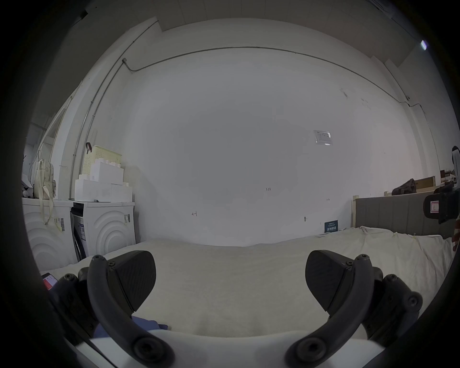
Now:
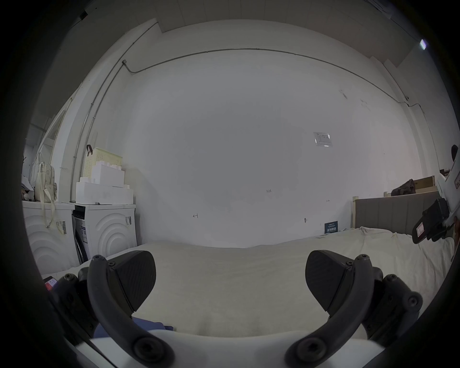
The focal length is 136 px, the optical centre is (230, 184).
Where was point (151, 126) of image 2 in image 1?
[150, 124]
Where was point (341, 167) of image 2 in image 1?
[341, 166]
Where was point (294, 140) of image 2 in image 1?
[294, 138]
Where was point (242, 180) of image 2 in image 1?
[241, 178]
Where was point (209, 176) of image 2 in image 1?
[208, 174]
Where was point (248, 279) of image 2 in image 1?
[247, 278]
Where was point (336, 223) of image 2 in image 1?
[336, 222]
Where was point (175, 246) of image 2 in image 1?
[173, 244]
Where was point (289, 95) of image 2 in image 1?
[290, 94]
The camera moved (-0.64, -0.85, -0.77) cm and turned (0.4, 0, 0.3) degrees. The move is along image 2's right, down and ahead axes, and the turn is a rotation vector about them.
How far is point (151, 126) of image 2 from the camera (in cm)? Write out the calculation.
In image 1: (150, 124)
Lens distortion: too large to triangulate
Depth ≈ 128.6 cm
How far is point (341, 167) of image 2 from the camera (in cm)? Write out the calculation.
In image 1: (341, 166)
Lens distortion: too large to triangulate
Depth ≈ 111.9 cm
